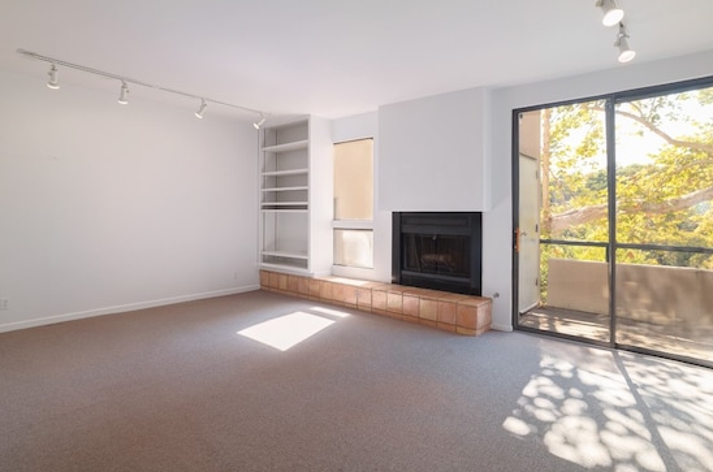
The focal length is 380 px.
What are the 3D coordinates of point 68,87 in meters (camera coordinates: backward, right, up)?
(-4.38, -3.42, 1.76)

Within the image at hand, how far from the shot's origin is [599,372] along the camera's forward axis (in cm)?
329

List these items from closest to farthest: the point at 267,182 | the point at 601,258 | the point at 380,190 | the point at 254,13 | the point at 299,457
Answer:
the point at 299,457 → the point at 254,13 → the point at 601,258 → the point at 380,190 → the point at 267,182

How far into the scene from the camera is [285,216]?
261 inches

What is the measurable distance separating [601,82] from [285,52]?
10.3 ft

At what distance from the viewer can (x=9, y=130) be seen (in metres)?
4.02

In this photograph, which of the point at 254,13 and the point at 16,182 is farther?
the point at 16,182

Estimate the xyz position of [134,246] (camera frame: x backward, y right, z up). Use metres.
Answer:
(-5.04, -3.00, -0.14)

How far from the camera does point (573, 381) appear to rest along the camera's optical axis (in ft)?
10.1

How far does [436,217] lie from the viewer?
4976 millimetres

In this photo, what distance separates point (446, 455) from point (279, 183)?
18.0 ft

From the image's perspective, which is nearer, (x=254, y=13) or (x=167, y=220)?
(x=254, y=13)

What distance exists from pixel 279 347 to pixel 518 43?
351 cm

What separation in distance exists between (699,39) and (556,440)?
339cm

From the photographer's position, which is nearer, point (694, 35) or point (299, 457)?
point (299, 457)

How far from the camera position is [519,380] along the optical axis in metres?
3.09

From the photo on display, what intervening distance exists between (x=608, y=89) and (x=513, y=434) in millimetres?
3429

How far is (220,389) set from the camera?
284 cm

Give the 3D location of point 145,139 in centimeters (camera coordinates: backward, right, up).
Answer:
(-510, -290, 132)

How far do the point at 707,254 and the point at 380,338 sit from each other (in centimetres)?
304

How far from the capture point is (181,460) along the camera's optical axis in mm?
2001

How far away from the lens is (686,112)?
3.59 metres

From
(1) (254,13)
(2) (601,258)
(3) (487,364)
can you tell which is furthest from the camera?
(2) (601,258)
